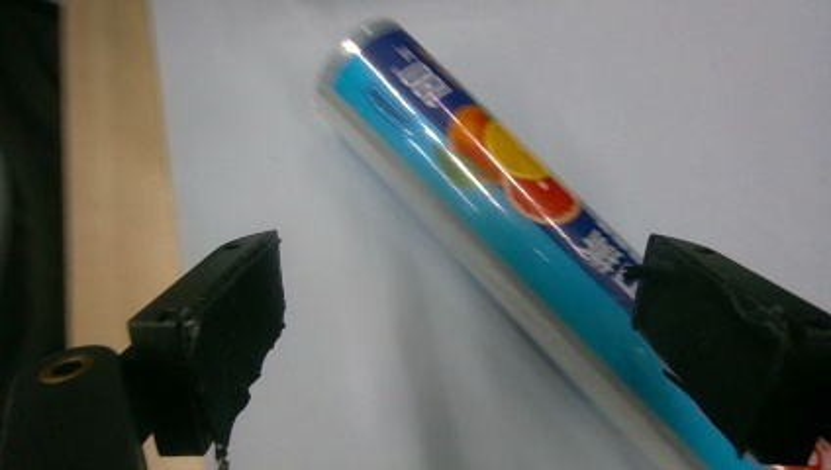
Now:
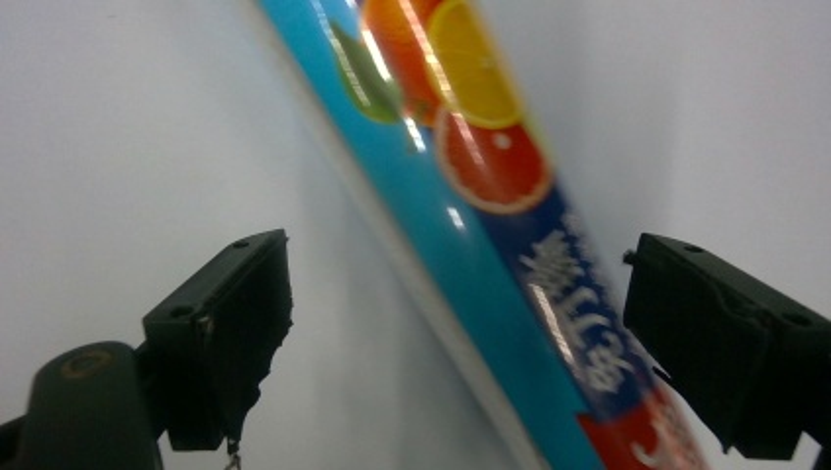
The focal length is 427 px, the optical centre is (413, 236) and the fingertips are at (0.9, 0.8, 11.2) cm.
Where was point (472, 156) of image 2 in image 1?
[527, 195]
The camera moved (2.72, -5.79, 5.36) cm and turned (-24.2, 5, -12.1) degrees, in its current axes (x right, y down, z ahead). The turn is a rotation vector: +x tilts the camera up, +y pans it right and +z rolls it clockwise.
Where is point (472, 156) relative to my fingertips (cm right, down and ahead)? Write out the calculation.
Match in image 1: (527, 195)
Lens distortion: small
Corrected for the turn = (527, 195) rotated by (24.2, -5, 12.1) degrees = (527, 23)
Shift in y = 23 − 156 = -133 px
Pixels from centre = 23 − 236 = -213 px
Depth = (focal length × move down − pixels from centre × move ahead) ÷ shift = (427 × (-5.79) − (-213) × 5.36) ÷ (-133) = (-2472.33 − (-1141.68)) ÷ (-133) = -1330.65 ÷ (-133) = 10.0 cm
Right of the camera = (x − centre x) × depth ÷ focal length = (472 − 413) × 10.0 ÷ 427 = 1.4 cm
Down from the camera = (y − centre y) × depth ÷ focal length = (156 − 236) × 10.0 ÷ 427 = -1.9 cm
Offset = (right, down, depth) − fingertips = (1.4, -1.9, 10.0) − (0.9, 0.8, 11.2) = (0.5, -2.7, -1.2) cm
Between the fingers? no
